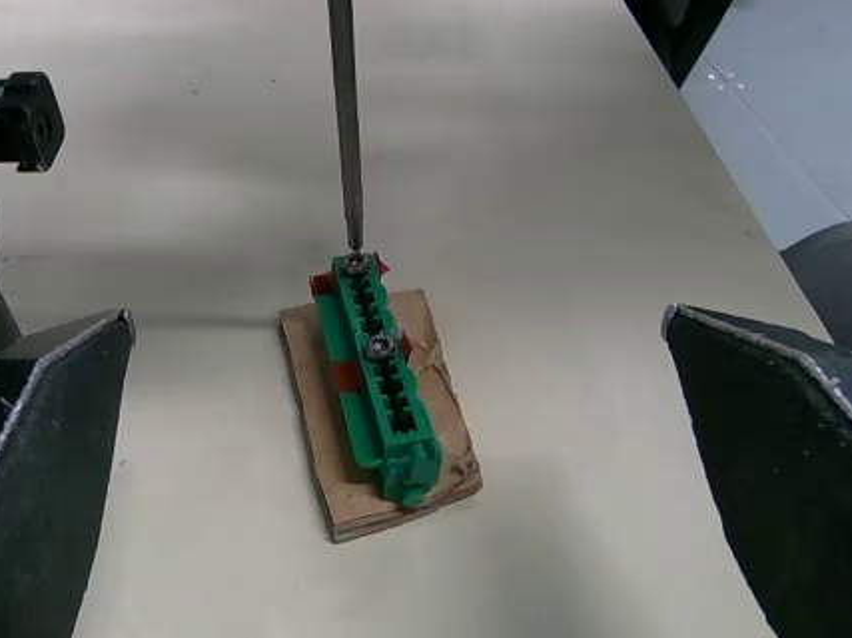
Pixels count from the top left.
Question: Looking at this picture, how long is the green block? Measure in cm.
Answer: About 4.7 centimeters, I think.

